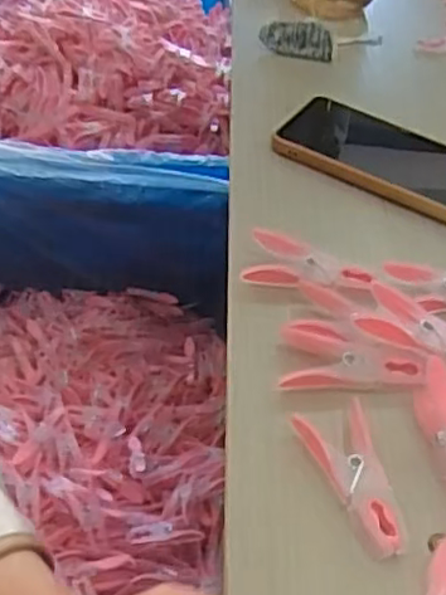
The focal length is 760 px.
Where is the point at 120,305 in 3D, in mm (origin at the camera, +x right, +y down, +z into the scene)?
(-143, 13, 1110)

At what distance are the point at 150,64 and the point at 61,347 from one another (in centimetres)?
48.0

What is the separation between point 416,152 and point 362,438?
0.26 m

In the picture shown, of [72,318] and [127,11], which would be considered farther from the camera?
[127,11]

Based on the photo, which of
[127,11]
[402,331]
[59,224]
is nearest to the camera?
[402,331]

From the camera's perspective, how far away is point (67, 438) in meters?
0.85

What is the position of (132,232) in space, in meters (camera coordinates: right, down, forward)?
(-0.119, -0.087, 1.063)

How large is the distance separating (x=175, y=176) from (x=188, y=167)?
0.02 metres

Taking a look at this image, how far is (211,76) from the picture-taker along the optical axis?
1226 millimetres

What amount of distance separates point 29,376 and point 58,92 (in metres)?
0.43

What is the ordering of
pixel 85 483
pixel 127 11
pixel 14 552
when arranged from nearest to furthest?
pixel 14 552 < pixel 85 483 < pixel 127 11

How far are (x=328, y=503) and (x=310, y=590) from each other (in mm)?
42

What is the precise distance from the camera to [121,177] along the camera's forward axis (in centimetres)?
104.3

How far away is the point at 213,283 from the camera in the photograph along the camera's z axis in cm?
111.8

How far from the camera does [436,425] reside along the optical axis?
35.2 centimetres

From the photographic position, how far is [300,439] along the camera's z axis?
0.36 m

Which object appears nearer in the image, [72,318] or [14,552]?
[14,552]

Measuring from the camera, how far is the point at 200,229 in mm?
1050

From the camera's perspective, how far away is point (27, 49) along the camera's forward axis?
1.25m

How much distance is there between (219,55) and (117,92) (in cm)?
20.5

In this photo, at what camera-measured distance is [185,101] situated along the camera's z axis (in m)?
1.21

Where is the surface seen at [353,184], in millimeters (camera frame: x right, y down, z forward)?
(87, -74, 499)

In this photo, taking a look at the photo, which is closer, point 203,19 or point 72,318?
point 72,318
